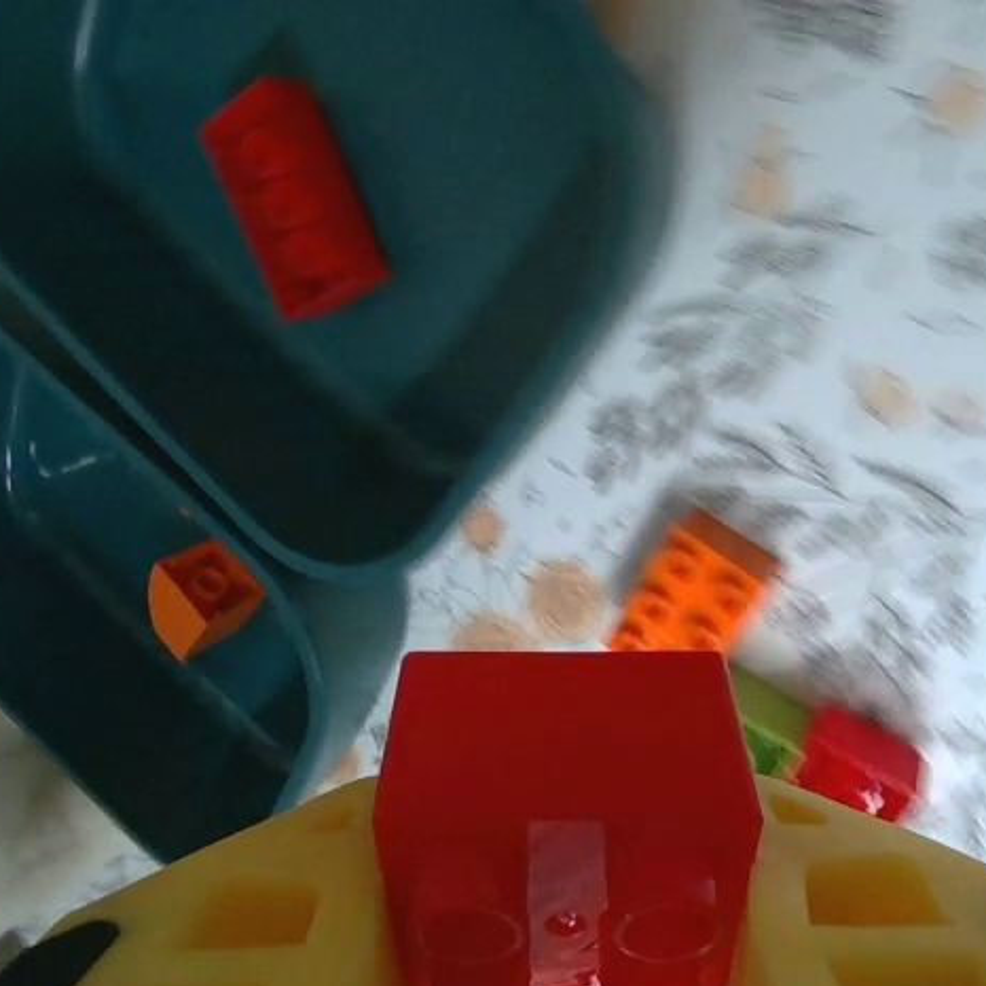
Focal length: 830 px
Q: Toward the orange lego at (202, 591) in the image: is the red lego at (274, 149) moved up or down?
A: down
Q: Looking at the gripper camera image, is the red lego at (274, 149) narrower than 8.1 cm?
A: yes
